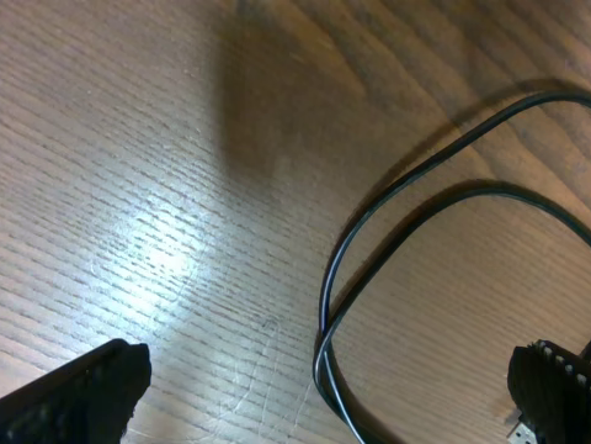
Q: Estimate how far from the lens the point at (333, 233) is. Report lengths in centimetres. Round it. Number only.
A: 18
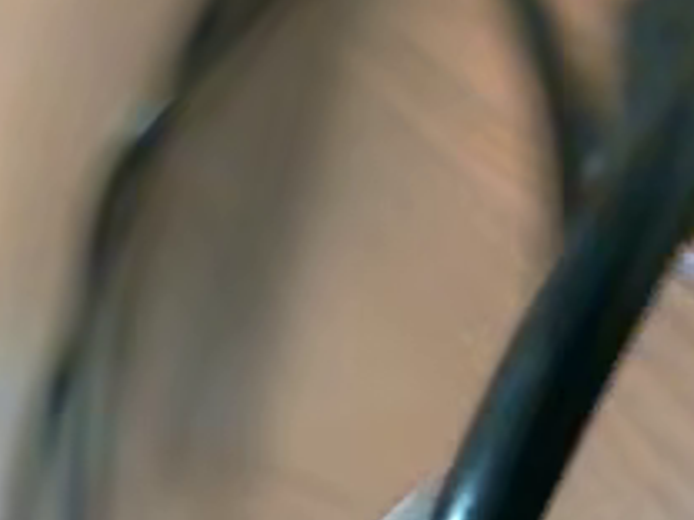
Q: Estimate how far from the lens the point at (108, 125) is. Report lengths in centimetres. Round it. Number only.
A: 31
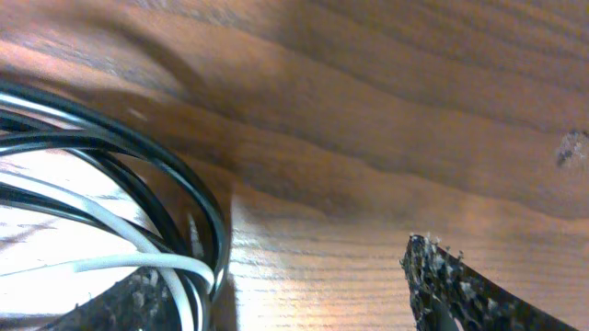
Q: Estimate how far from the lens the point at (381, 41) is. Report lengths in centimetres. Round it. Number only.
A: 10
